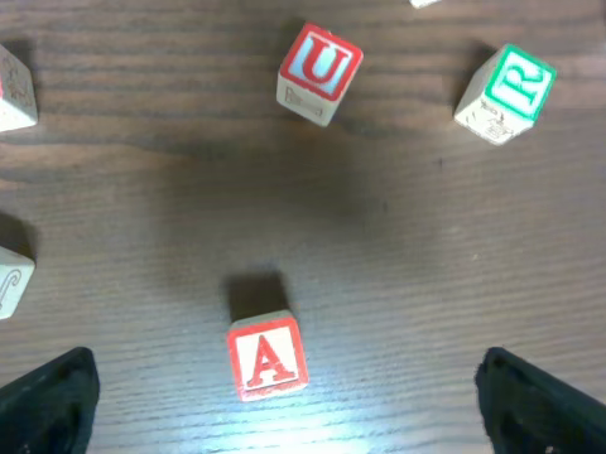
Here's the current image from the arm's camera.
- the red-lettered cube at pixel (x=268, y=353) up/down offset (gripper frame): 5 cm down
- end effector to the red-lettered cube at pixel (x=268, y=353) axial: 6 cm
